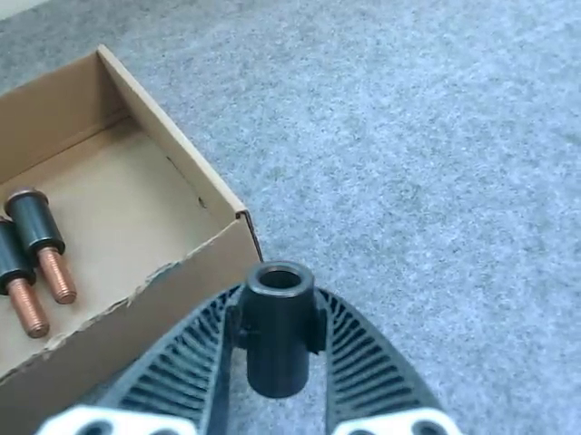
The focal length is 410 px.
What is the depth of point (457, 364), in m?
0.172
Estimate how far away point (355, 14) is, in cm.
31.8
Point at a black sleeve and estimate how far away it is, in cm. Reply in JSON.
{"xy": [277, 340], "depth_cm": 11.6}
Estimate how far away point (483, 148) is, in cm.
23.5
